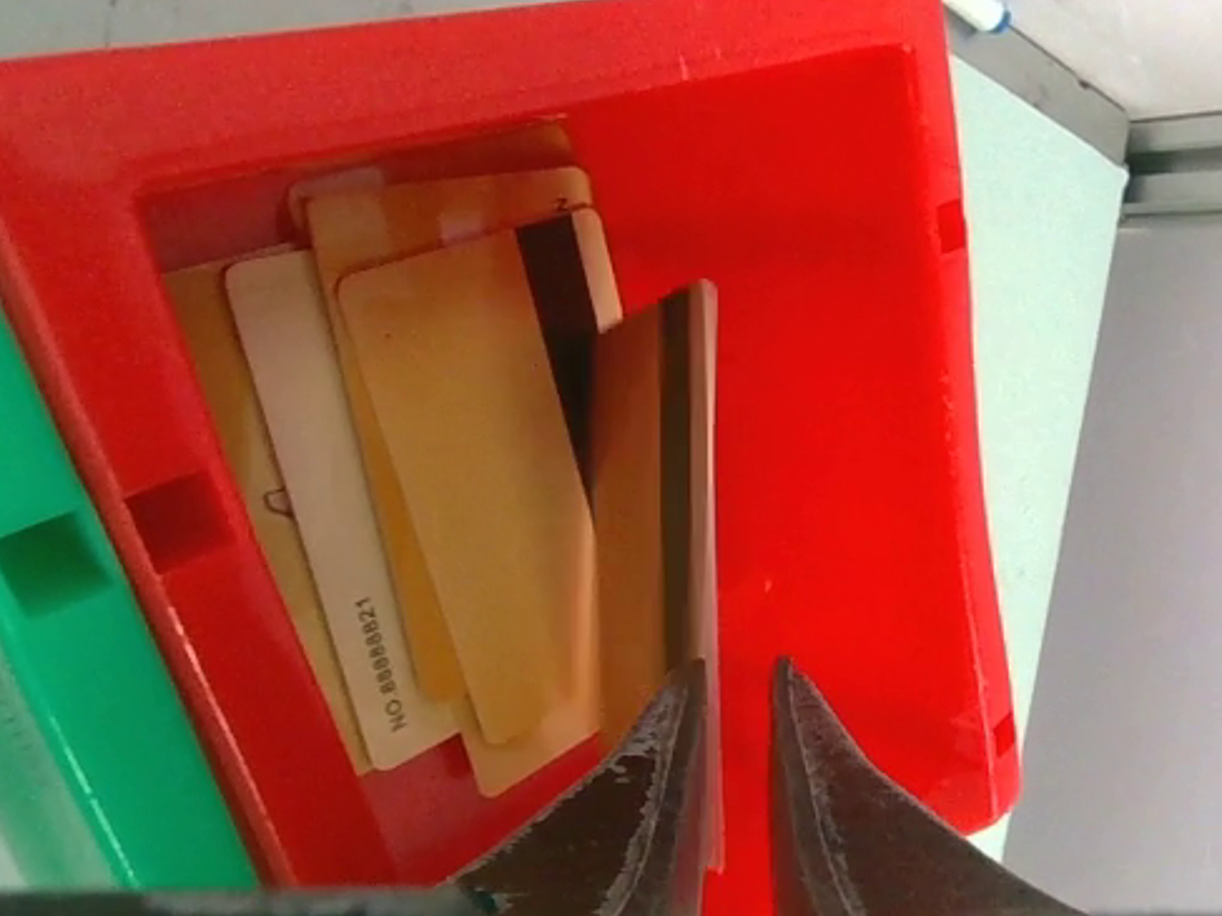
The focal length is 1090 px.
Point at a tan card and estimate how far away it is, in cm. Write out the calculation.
Location: (274, 299)
Edge pixels: (272, 256), (411, 756)
Size in pixels = sqrt((411 - 272)**2 + (756 - 256)**2) = 519 px
Physical size ~ 8.5 cm
Distance from the camera = focal length * physical size / size in pixels = 1090 * 8.5 / 519 = 17.9 cm
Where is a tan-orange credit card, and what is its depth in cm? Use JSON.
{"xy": [217, 340], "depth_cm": 16.0}
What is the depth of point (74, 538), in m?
0.086
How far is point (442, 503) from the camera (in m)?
0.185
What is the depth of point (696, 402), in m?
0.173
